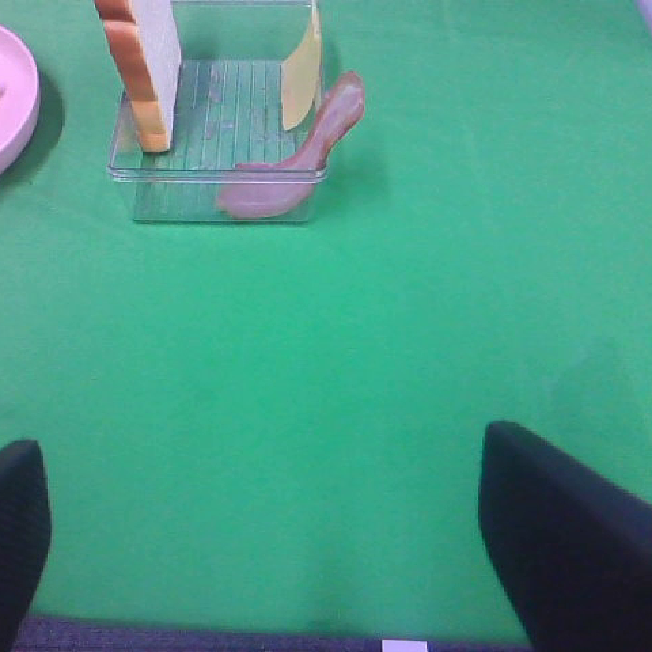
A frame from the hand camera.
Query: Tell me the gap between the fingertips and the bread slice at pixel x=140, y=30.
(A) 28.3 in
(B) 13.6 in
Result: (B) 13.6 in
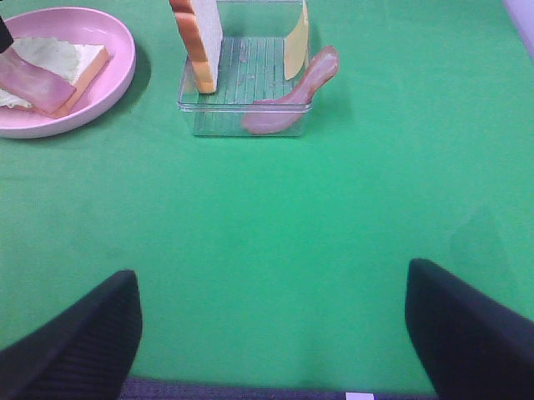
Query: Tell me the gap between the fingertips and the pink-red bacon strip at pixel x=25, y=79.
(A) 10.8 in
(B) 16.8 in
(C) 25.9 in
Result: (B) 16.8 in
